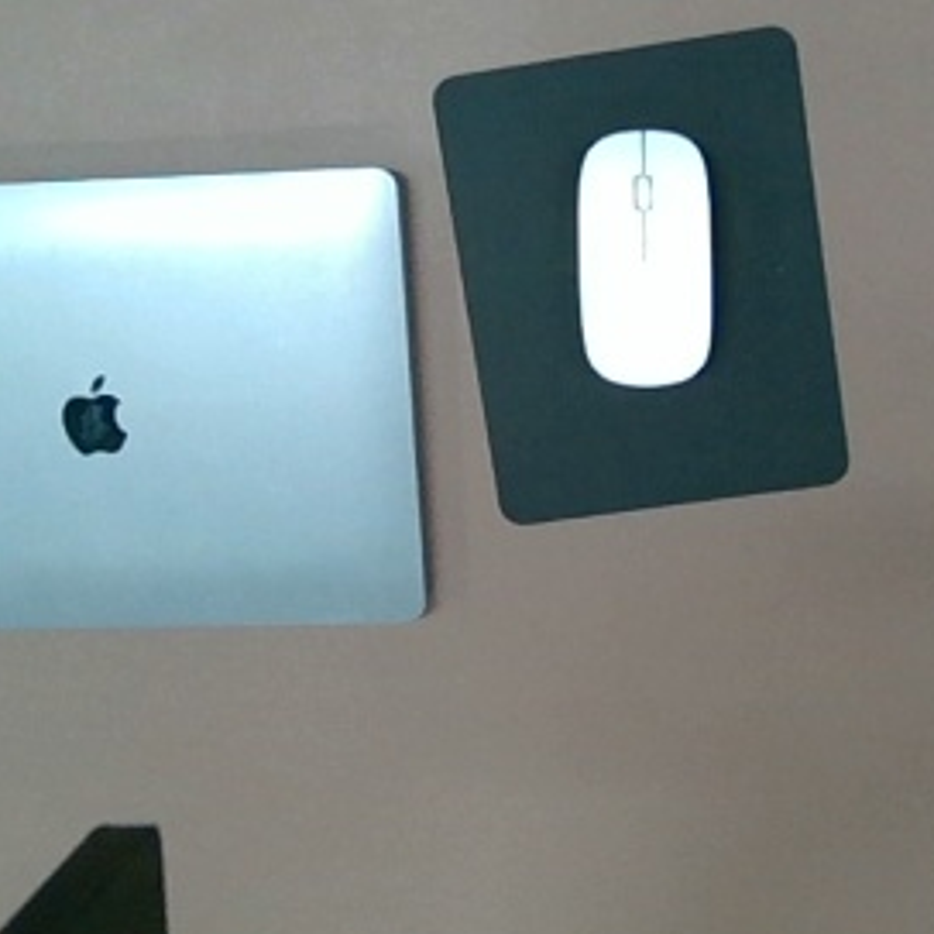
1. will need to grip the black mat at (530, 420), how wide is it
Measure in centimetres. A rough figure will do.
Approximately 16 cm.
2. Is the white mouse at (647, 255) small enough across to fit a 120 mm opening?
Yes.
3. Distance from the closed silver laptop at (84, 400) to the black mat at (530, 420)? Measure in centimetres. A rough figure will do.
Approximately 21 cm.
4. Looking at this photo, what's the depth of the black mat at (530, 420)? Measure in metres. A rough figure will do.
Approximately 0.62 m.
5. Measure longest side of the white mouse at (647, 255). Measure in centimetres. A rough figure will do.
Approximately 11 cm.
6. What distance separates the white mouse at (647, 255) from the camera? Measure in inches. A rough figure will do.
Approximately 23 in.
